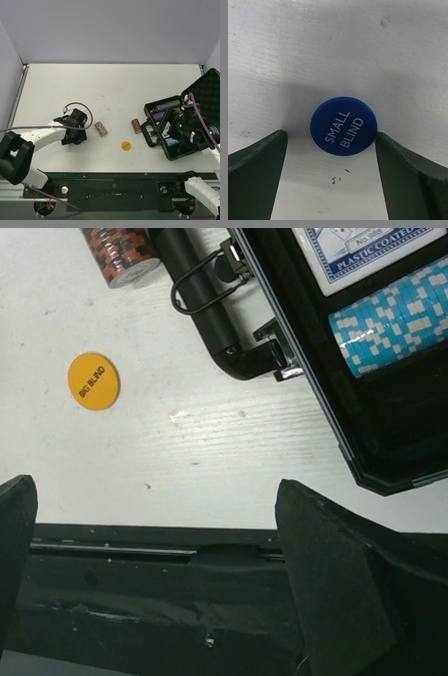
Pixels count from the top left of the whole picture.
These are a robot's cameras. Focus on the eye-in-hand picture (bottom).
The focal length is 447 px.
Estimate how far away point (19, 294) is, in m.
0.374
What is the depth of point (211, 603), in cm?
38.6
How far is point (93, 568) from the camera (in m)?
0.434
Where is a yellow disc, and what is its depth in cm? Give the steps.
Pixel: (93, 381)
Endpoints: (93, 352), (93, 410)
Size in the image = 410 − 352 = 58 px
True size ≈ 4.8 cm
Depth = focal length × true size / size in the image = 447 × 4.8 / 58 = 37.0 cm
